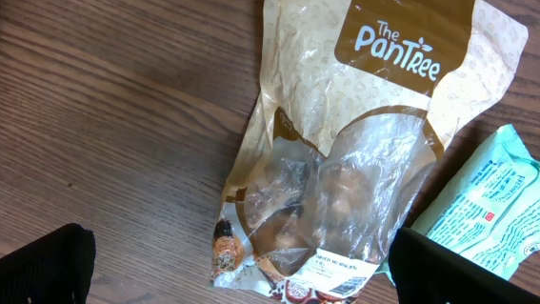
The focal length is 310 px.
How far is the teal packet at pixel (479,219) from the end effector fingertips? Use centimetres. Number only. 17.6
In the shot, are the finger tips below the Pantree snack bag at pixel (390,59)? yes
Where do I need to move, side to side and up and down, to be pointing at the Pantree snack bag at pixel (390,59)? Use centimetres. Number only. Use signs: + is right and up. (8.0, 3.7)
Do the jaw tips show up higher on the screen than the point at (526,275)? yes
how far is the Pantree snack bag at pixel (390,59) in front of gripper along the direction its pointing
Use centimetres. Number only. 8.8
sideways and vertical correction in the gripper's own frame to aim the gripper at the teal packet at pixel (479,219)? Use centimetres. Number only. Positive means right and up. (14.9, -5.7)
